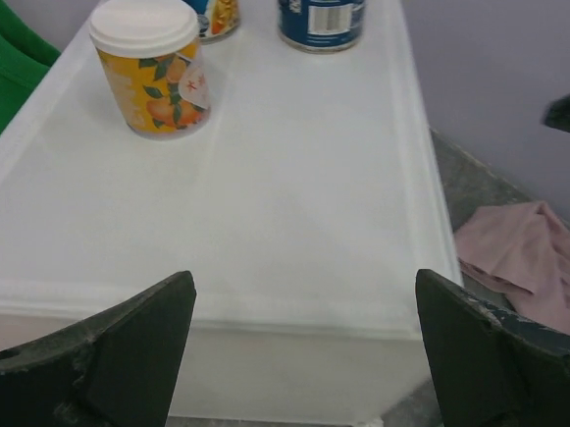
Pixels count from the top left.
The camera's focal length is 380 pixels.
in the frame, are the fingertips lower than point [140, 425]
No.
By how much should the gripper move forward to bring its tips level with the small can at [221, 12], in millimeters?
About 287mm.
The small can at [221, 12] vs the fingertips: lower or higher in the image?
Higher.
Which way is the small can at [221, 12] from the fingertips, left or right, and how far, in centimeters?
Left: 7.4cm.
